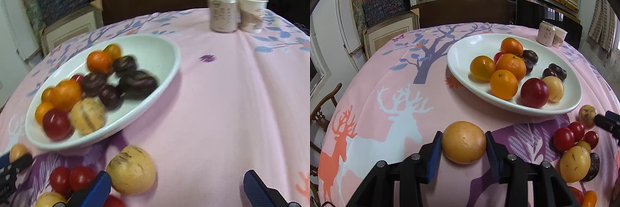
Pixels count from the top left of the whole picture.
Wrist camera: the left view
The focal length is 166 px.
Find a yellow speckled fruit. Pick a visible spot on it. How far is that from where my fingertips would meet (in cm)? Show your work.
Where the fingertips would meet: pixel (179, 171), depth ≈ 12.9 cm
Yellow speckled fruit: pixel (131, 170), depth ≈ 11.8 cm
Forward = object depth - fingertip depth = 11.8 - 12.9 = -1.1 cm
Right of the fingertips ≈ -3.6 cm
Down from the fingertips ≈ -0.3 cm
Total distance = √(forward² + right² + down²) = √((-1.1)² + (-3.6)² + (-0.3)²) = 3.8 cm
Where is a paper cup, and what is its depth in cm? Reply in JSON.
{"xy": [252, 13], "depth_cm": 26.9}
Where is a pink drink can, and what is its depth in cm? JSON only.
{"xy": [223, 12], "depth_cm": 27.6}
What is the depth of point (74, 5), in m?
0.85
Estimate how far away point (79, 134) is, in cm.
17.1
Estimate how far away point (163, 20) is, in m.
0.40
